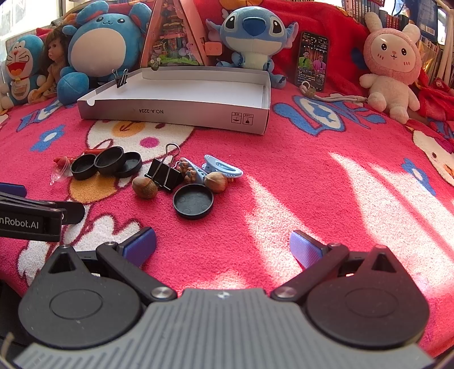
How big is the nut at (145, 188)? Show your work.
Real size ≈ 2.4 cm
Edge pixels: (134, 177), (154, 197)
Apparent size = √((154 - 134)² + (197 - 177)²) = 28 px
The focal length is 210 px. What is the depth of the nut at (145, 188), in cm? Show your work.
Depth = focal length · real size / apparent size = 210 · 2.4 / 28 = 18.0 cm
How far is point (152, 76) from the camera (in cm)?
44.1
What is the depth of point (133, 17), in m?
0.368
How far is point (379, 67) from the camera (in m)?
0.360
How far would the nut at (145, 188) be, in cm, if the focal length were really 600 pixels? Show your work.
Depth = focal length · real size / apparent size = 600 · 2.4 / 28 = 51.4 cm
